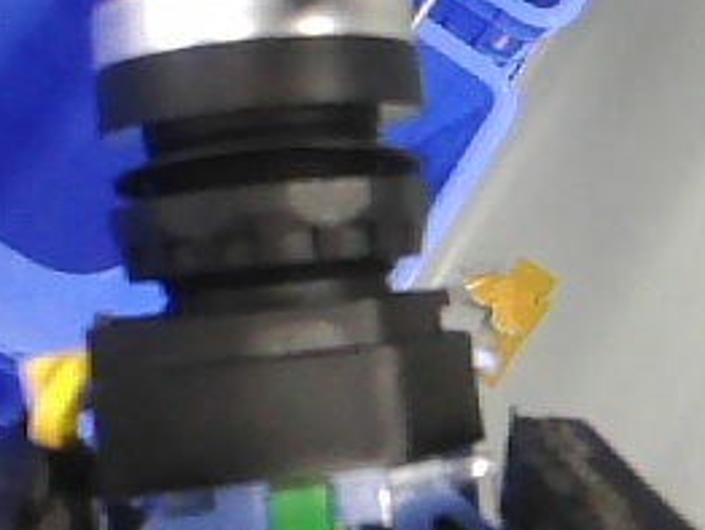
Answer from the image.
The distance between the lens and the spot at pixel column 391, row 251 is 115 mm.
The distance between the lens and the red mushroom-head push button at column 248, row 106 is 108 mm.
The distance between the lens and the spot at pixel column 200, row 472 is 108 mm.
The distance between the lens and the spot at pixel column 130, row 243 is 113 mm.
The distance between the lens and the spot at pixel column 265, row 197 is 108 mm.
